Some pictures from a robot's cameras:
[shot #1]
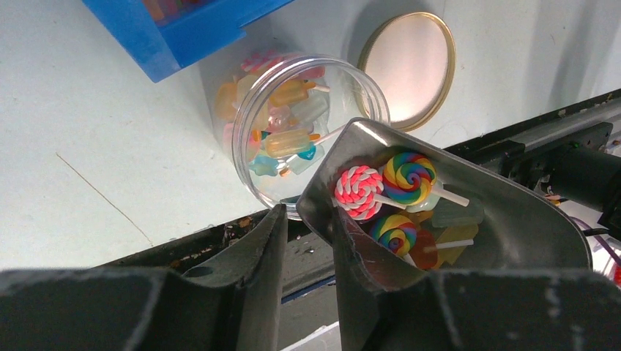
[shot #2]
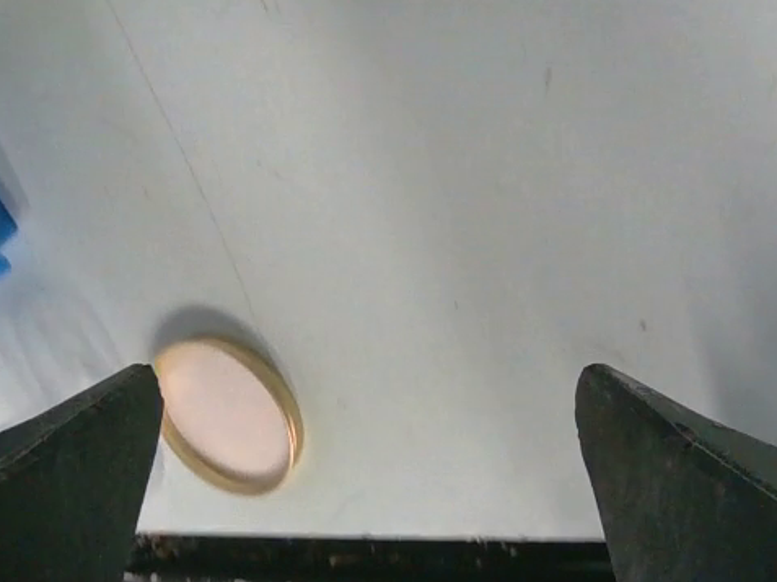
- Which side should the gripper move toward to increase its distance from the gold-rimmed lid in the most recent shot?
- Right.
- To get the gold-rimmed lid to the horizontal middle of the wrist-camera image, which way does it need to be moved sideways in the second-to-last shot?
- Left.
